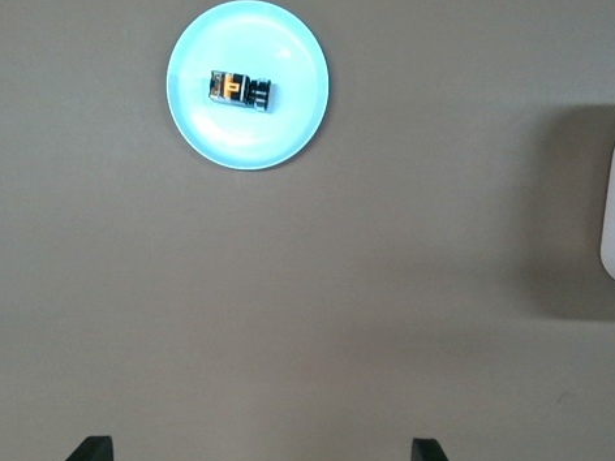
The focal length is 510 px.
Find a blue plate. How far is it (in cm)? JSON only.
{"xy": [254, 38], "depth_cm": 57.5}
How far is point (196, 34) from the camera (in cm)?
57.1
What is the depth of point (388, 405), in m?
0.65
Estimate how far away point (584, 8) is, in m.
0.57
